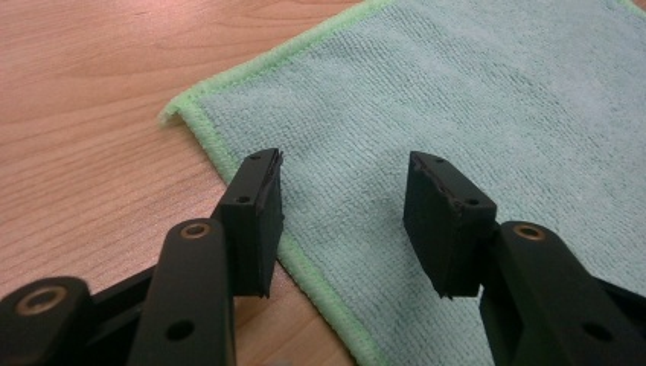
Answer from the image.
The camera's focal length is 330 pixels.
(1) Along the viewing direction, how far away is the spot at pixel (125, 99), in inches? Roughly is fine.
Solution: Its depth is about 5 in.
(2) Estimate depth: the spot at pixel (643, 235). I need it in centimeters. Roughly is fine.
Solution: Somewhere near 13 cm.
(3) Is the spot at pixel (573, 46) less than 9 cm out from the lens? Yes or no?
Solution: no
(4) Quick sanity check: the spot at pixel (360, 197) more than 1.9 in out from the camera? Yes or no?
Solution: yes
